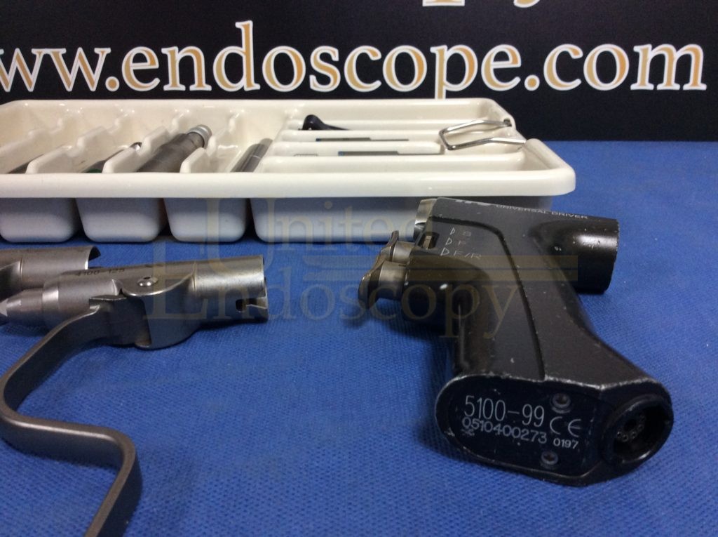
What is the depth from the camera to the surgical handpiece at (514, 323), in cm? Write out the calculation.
Edges: (364, 276), (667, 439)
Real size across the view ≈ 10.9 cm
Size in the image = sqrt((667 - 364)^2 + (439 - 276)^2) = 344 px
Focal length ≈ 660 px
Depth = focal length * real size / size in the image = 660 * 10.9 / 344 = 20.9 cm
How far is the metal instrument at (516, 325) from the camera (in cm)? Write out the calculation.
Edges: (363, 277), (667, 438)
Real size across the view ≈ 10.9 cm
Size in the image = sqrt((667 - 363)^2 + (438 - 277)^2) = 344 px
Depth = focal length * real size / size in the image = 660 * 10.9 / 344 = 20.9 cm
